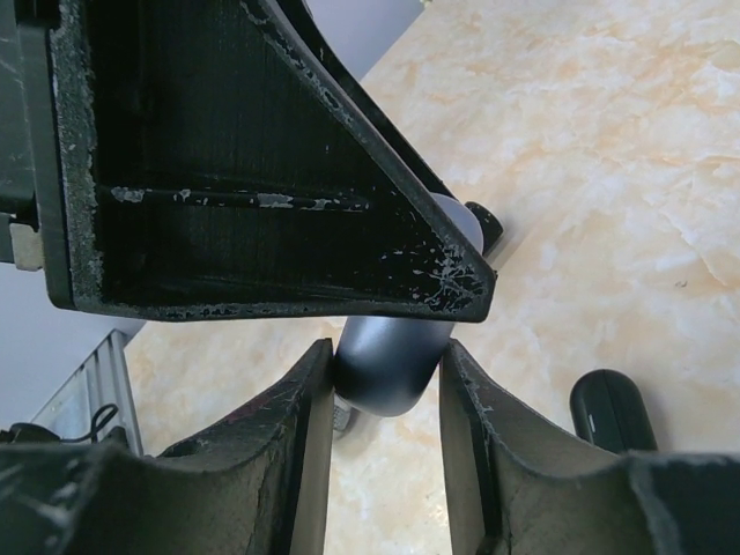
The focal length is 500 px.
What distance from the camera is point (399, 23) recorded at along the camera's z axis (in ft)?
2.569

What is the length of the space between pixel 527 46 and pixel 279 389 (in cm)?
53.4

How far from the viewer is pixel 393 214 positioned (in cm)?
10.0

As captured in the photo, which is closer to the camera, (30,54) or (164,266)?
(30,54)

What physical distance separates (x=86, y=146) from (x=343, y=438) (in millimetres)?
352

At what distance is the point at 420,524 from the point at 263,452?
293 mm

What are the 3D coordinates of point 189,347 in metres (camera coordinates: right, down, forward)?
(-0.219, 0.085, 0.622)

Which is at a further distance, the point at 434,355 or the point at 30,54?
the point at 434,355

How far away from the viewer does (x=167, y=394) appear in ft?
1.956

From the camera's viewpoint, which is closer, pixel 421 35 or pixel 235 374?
pixel 235 374

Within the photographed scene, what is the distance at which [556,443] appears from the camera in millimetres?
73

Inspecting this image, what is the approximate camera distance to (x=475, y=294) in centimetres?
10.8

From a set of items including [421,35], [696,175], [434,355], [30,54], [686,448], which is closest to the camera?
[30,54]

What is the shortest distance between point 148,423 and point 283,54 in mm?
592

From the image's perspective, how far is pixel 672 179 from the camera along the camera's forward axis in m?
0.340

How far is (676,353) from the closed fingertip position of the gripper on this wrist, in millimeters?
219

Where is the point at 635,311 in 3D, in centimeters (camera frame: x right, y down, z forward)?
(17.0, 2.2, 30.8)

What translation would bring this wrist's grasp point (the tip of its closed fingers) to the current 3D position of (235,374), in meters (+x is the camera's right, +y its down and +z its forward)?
(-0.147, 0.080, 0.387)

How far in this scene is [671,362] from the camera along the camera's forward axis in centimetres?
28.0

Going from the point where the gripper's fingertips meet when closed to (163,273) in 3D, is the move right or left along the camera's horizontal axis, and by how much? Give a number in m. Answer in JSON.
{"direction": "left", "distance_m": 0.047}

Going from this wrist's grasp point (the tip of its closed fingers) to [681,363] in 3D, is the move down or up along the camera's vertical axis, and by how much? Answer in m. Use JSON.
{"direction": "down", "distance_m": 0.028}

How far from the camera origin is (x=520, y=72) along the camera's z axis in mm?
509

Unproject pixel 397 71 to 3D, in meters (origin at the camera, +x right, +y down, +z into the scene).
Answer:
(0.037, -0.277, 0.670)

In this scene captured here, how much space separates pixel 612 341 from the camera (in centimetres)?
30.8

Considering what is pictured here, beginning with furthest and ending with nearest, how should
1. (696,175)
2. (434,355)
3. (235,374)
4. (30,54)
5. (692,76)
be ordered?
1. (235,374)
2. (692,76)
3. (696,175)
4. (434,355)
5. (30,54)

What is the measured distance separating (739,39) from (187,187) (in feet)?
1.482

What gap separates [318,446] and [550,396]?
26.1 centimetres
